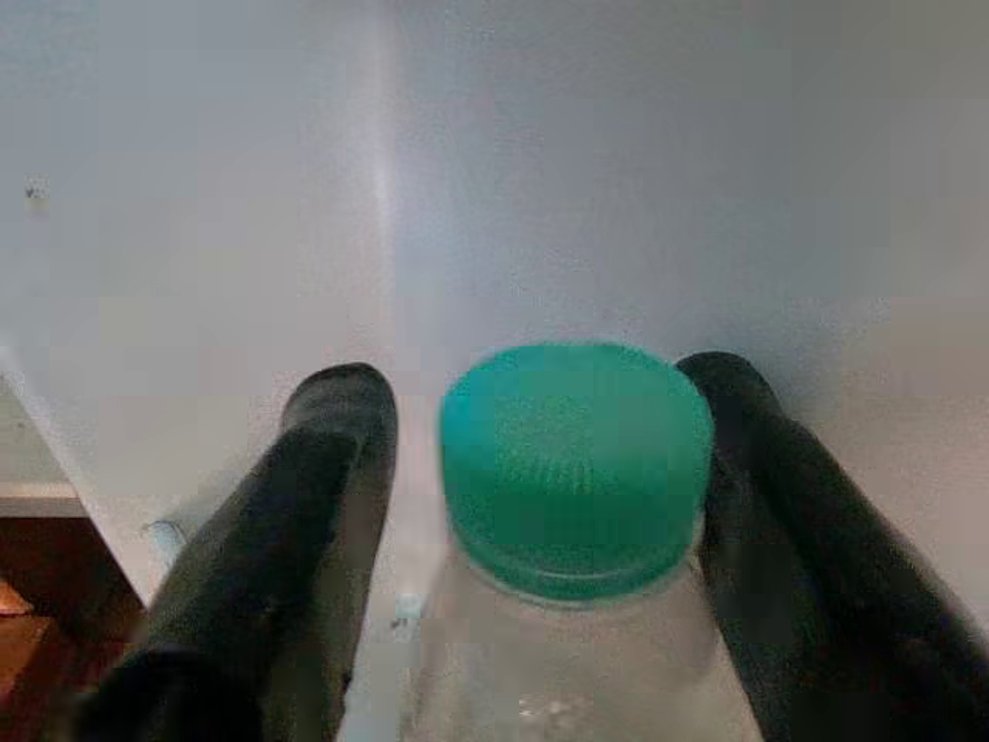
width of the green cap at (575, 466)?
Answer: 0.032 m.
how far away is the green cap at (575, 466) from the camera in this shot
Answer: 0.067 m.
